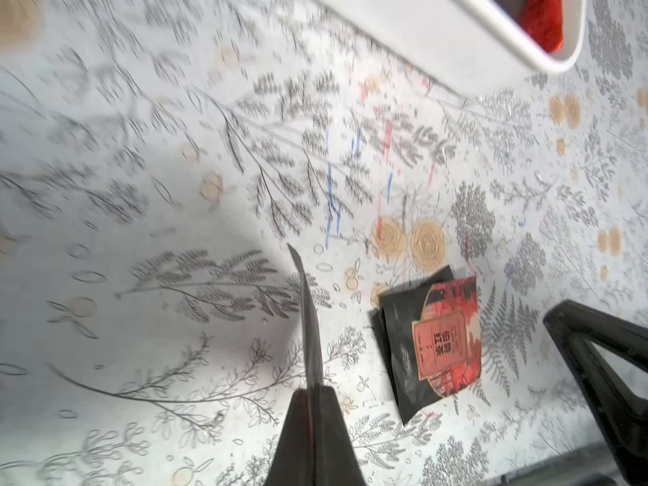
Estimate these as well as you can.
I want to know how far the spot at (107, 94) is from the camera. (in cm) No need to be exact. 12 centimetres
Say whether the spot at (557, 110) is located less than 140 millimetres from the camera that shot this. Nope
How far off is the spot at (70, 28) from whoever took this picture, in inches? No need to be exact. 5 inches
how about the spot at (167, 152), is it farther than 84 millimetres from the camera Yep
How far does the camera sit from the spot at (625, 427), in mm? 146 millimetres
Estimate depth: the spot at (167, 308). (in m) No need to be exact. 0.13 metres
